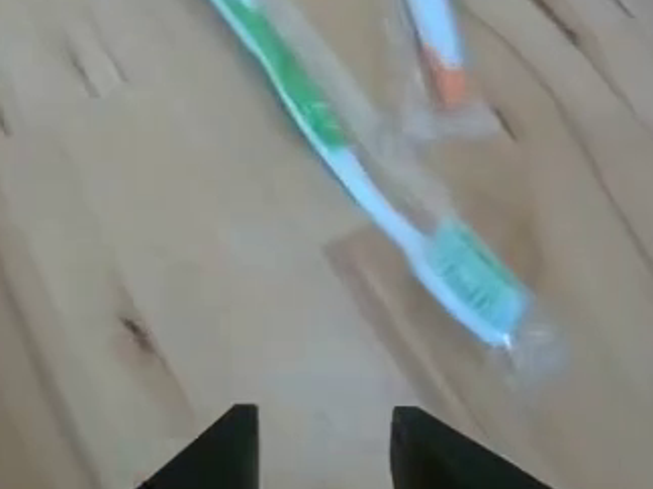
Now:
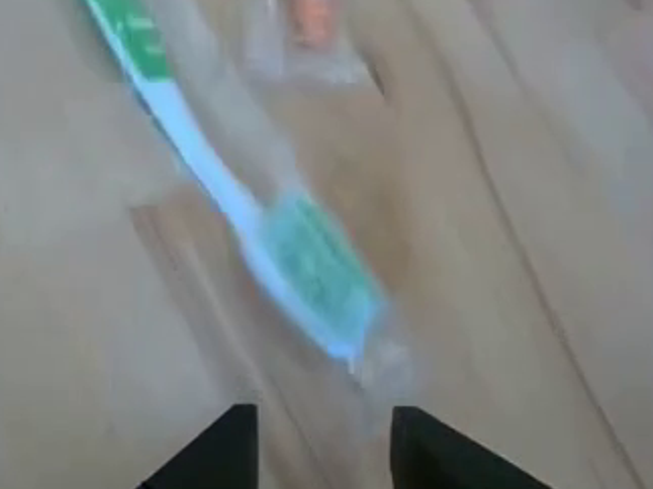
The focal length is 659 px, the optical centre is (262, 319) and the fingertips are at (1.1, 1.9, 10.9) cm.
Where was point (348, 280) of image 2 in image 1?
[497, 285]
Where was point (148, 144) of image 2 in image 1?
[333, 197]
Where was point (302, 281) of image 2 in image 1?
[461, 289]
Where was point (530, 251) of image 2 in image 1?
out of view
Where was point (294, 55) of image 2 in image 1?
[439, 117]
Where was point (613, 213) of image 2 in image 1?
out of view
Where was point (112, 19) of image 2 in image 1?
[299, 105]
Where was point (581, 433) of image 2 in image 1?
out of view
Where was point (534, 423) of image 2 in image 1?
out of view
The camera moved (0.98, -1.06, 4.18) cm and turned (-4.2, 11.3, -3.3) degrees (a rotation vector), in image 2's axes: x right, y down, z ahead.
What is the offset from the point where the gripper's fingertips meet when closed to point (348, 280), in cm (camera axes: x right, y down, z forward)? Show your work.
In image 1: (497, 285)
Lens distortion: small
Corrected for the turn = (497, 285) rotated by (4.2, -11.3, 3.3) degrees = (362, 248)
Disparity in y = 248 - 280 = -32 px
Pixels from centre = 248 - 319 = -71 px
Depth = (focal length * move down - pixels from centre * move ahead) / disparity = (659 * (-1.06) - (-71) * 4.18) / (-32) = (-698.54 - (-296.78)) / (-32) = -401.76 / (-32) = 12.6 cm
Right of the camera = (x - centre x) * depth / focal length = (348 - 262) * 12.6 / 659 = 1.6 cm
Down from the camera = (y - centre y) * depth / focal length = (280 - 319) * 12.6 / 659 = -0.7 cm
From the fingertips = (right, down, depth) - fingertips = (1.6, -0.7, 12.6) - (1.1, 1.9, 10.9) = (0.5, -2.6, 1.7) cm
Would the fingertips close on that exact spot? no
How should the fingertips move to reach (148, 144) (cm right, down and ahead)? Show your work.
In image 1: (333, 197)
Lens distortion: small
Corrected for the turn = (333, 197) rotated by (4.2, -11.3, 3.3) degrees = (211, 147)
Disparity in x = 211 - 148 = 63 px
Pixels from centre = 211 - 262 = -51 px
Depth = (focal length * move right - pixels from centre * move ahead) / disparity = (659 * 0.98 - (-51) * 4.18) / 63 = (645.82 - (-213.18)) / 63 = 859 / 63 = 13.6 cm
Right of the camera = (x - centre x) * depth / focal length = (148 - 262) * 13.6 / 659 = -2.4 cm
Down from the camera = (y - centre y) * depth / focal length = (144 - 319) * 13.6 / 659 = -3.6 cm
From the fingertips = (right, down, depth) - fingertips = (-2.4, -3.6, 13.6) - (1.1, 1.9, 10.9) = (-3.5, -5.5, 2.7) cm
Would the fingertips close on that exact spot? no
